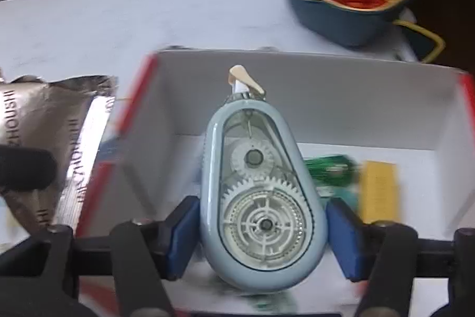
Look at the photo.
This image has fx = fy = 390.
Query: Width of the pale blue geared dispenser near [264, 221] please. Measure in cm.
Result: 4.0 cm
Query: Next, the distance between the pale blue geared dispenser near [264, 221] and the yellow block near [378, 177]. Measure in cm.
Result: 21.8 cm
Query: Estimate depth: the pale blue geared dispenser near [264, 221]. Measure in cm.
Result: 13.4 cm
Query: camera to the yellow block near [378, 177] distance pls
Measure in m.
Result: 0.328 m
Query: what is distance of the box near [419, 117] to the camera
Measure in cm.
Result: 35.4 cm
